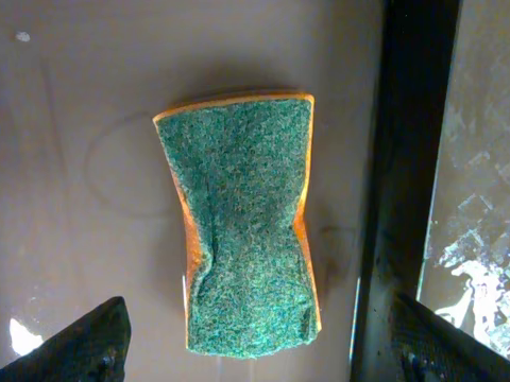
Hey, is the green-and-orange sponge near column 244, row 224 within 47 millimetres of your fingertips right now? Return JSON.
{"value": true}
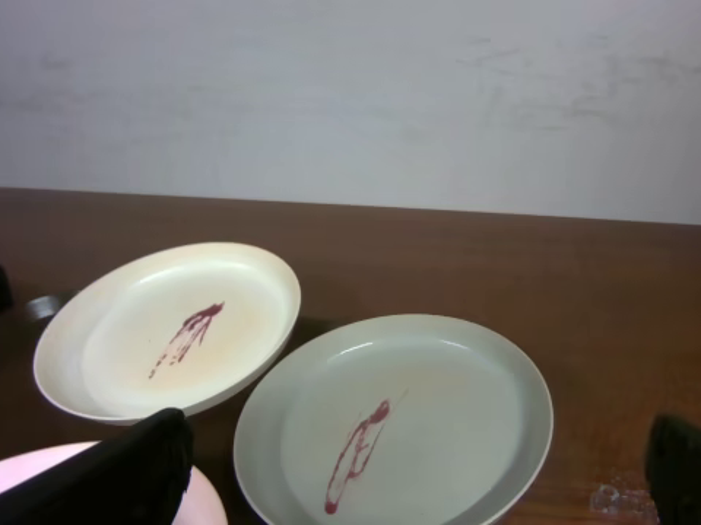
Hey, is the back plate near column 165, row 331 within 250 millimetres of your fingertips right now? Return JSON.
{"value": false}
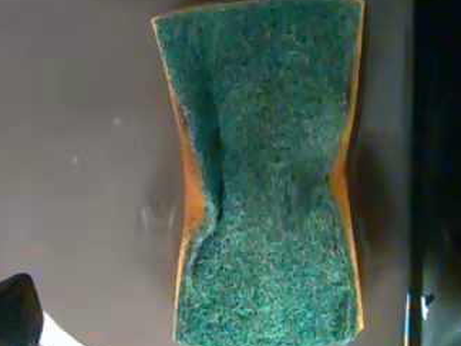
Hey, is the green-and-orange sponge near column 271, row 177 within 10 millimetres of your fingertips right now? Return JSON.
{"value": false}
